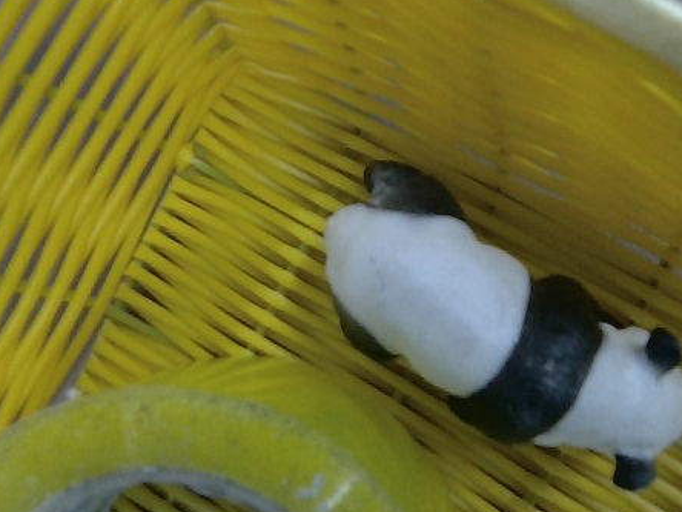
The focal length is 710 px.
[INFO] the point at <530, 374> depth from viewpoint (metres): 0.125
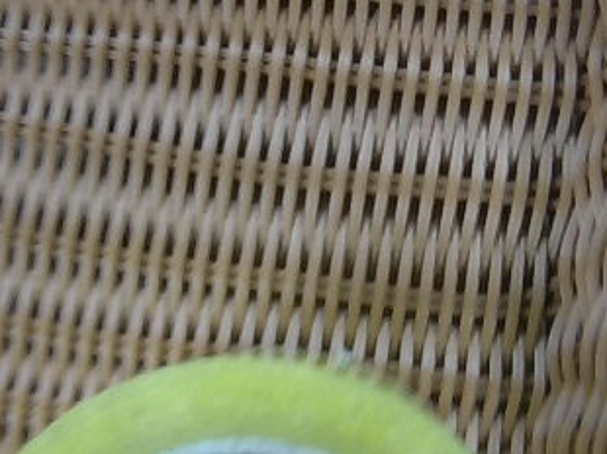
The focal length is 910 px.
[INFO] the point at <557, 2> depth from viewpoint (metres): 0.213
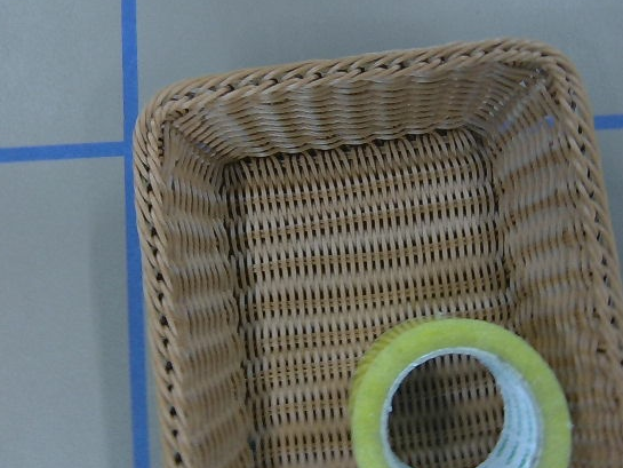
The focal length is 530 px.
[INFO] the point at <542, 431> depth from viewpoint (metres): 0.275
